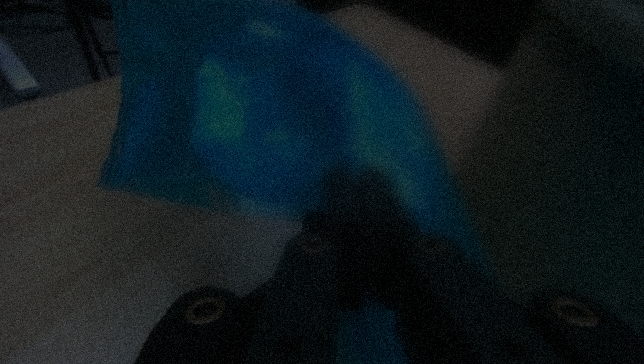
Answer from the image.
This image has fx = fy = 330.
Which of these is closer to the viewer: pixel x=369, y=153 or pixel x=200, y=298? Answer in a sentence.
Looking at pixel x=369, y=153 and pixel x=200, y=298, the camera sits closer to pixel x=200, y=298.
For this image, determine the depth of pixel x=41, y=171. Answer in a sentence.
From the look of it, pixel x=41, y=171 is 259 mm from the camera.
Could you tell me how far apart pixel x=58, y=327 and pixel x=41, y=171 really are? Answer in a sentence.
Pixel x=41, y=171 lies at a distance from pixel x=58, y=327 of about 134 mm.
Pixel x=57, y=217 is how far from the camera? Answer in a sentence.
From the look of it, pixel x=57, y=217 is 236 mm from the camera.
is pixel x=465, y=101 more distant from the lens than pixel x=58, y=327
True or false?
True
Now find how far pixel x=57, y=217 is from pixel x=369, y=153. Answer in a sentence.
Measured point to point, pixel x=369, y=153 and pixel x=57, y=217 are 241 mm apart.
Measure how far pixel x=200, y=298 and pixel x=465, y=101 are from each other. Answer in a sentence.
The distance of pixel x=200, y=298 from pixel x=465, y=101 is about 451 mm.
